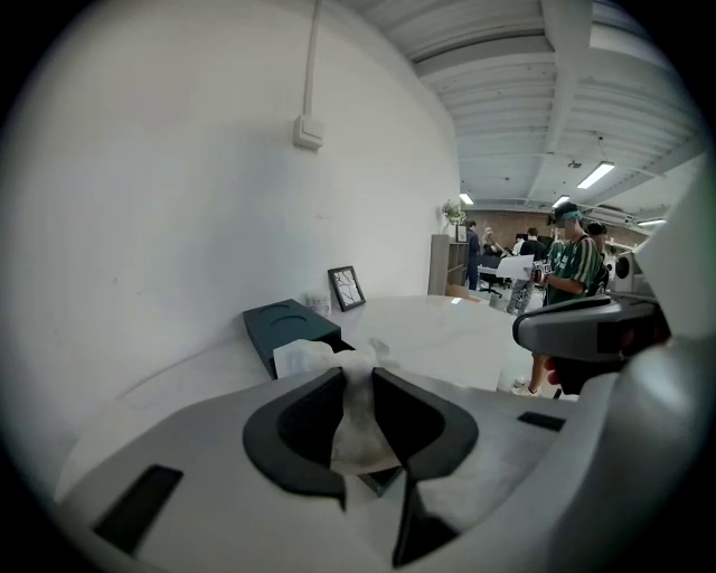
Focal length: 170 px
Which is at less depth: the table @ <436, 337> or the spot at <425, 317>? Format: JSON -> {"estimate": "table @ <436, 337>"}
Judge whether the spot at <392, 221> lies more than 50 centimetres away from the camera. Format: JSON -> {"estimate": true}
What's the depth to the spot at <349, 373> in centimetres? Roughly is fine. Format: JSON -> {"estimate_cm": 10}
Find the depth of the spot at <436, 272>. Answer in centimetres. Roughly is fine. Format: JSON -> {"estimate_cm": 120}
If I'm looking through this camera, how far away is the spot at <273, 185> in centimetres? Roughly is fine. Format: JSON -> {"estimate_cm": 39}
